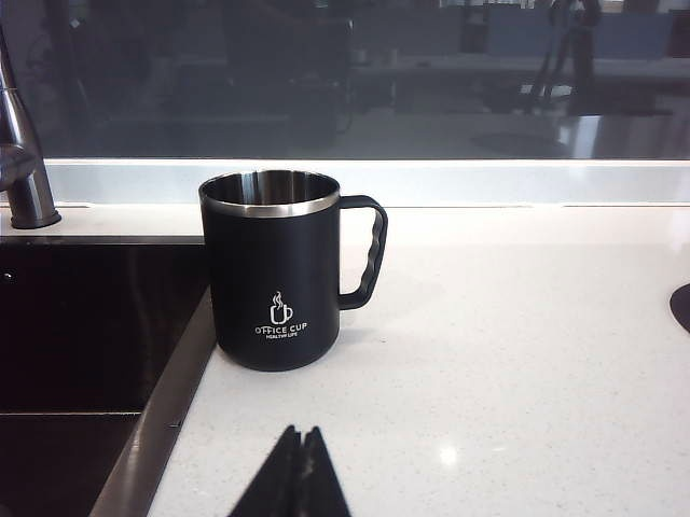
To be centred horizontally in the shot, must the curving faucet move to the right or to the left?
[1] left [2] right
2
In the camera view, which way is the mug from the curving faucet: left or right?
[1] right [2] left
1
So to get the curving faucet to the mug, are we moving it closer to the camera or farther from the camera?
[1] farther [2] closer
2
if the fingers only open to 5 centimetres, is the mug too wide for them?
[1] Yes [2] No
1
